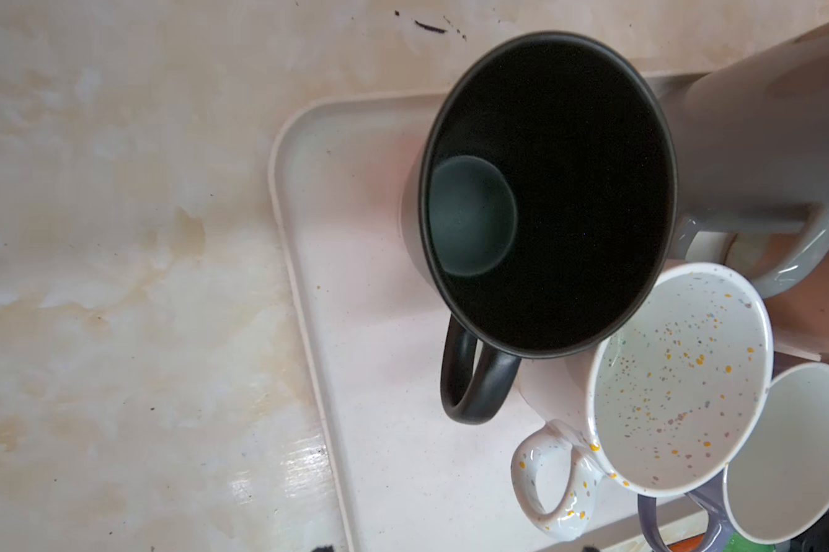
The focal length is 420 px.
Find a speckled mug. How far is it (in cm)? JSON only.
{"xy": [648, 405], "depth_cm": 22.3}
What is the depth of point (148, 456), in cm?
20.4
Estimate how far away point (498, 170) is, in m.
0.214
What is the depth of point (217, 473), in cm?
21.5
